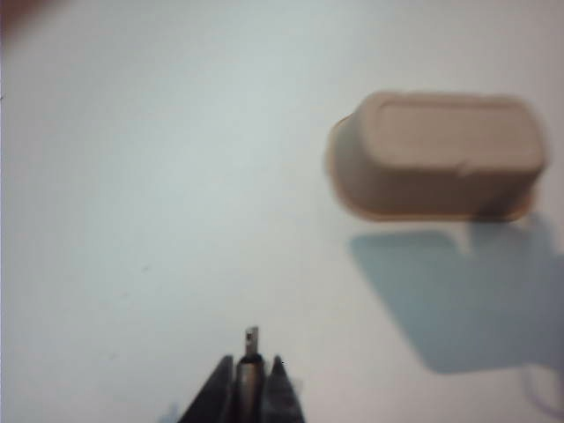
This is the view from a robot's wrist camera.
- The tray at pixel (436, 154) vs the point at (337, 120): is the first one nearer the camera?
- Yes
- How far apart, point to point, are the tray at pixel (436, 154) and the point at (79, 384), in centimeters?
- Roughly 29.6 cm.
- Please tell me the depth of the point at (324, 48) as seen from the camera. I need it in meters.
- 0.437 m from the camera.
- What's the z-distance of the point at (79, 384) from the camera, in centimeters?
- 26.2 cm or so.
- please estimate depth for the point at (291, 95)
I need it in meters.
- The depth is 0.399 m.
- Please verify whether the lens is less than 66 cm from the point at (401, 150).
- Yes
